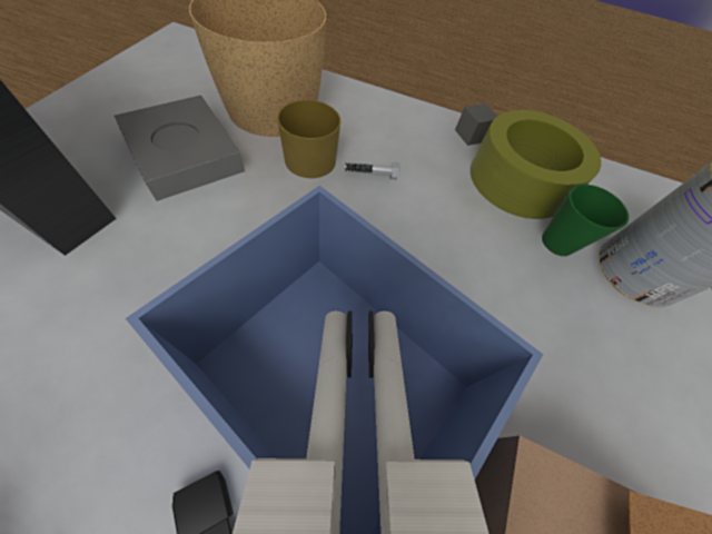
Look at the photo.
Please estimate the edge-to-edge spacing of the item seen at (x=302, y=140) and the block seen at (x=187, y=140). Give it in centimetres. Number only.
3.9
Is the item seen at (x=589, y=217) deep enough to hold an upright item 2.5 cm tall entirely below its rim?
Yes.
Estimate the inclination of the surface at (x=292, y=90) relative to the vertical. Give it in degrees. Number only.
6
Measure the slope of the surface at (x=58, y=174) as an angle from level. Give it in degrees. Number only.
90
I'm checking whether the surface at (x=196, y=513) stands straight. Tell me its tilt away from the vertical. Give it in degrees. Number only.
90
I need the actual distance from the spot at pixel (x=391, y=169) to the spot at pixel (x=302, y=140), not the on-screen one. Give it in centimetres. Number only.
9.4
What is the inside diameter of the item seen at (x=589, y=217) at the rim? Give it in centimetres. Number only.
4.6
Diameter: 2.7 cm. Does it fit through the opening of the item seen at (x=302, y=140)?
Yes.
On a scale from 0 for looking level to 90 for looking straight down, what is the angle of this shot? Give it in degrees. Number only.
58
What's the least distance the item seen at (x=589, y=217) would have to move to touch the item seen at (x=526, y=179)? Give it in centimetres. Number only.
0.6
